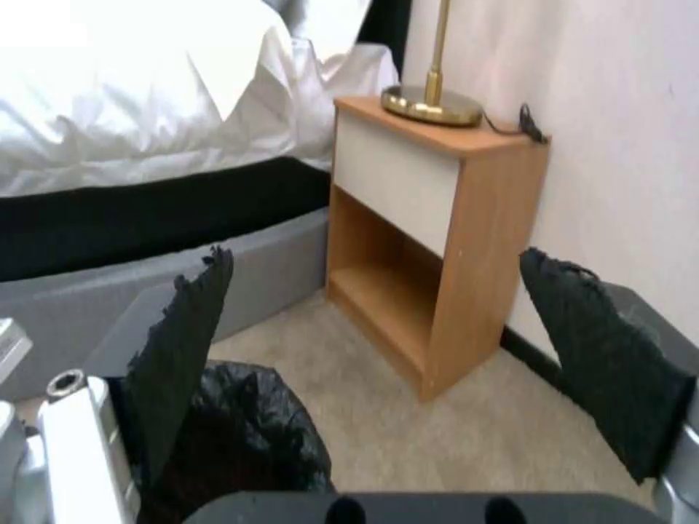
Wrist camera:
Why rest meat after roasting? Resting lets the juices settle back into the meat so it stays moist when cut.
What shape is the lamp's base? Round
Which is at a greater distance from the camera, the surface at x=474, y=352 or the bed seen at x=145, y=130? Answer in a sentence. Checking the surface at x=474, y=352 against the bed seen at x=145, y=130, the farther from the camera turns out to be the surface at x=474, y=352.
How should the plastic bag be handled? Grip gently to avoid tearing it.
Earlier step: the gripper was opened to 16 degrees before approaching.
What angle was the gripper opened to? The gripper was opened to 16 degrees.
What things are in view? A bed with white bedding, a wooden nightstand, a brass-coloured lamp base with a cord, and a black plastic bag are in view.
